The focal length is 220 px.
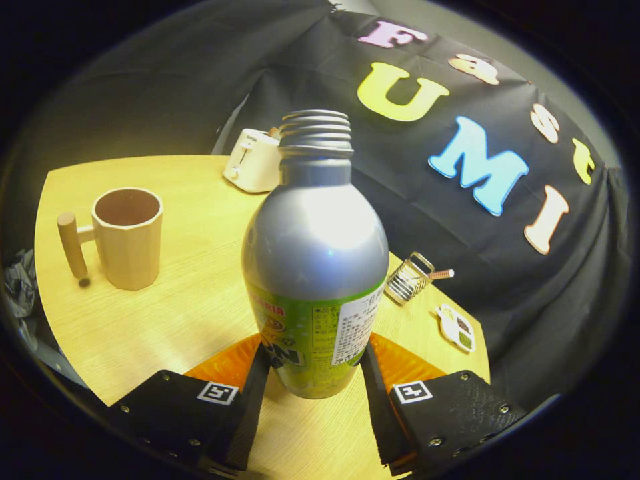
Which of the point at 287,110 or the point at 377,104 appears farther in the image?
the point at 287,110

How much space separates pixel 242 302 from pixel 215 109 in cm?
104.4

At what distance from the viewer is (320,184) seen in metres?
0.075

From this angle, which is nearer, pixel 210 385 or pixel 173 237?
pixel 210 385

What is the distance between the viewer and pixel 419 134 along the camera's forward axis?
0.619 metres

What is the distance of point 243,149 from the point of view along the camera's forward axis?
1.531ft

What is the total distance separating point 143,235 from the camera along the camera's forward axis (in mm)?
160

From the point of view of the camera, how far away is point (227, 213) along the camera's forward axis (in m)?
0.429

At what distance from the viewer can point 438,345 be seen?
347 millimetres

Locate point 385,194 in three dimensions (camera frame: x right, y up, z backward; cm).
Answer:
(23.1, 18.5, -73.0)

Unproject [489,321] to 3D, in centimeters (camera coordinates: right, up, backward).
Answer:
(68.3, -36.1, -61.8)

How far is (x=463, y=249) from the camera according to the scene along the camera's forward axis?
0.643 metres

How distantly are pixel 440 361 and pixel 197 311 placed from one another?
0.419 m

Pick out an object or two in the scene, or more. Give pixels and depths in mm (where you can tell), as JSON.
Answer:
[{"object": "pale cup", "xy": [126, 237]}, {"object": "small white toaster", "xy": [253, 160], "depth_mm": 477}, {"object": "capless metal bottle", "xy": [315, 267], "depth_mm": 68}, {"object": "wire rack", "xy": [411, 277]}]

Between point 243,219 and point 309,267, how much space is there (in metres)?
0.401

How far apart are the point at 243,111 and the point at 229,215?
87.8cm

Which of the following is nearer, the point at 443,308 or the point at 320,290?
the point at 320,290

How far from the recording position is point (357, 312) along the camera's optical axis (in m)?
0.080
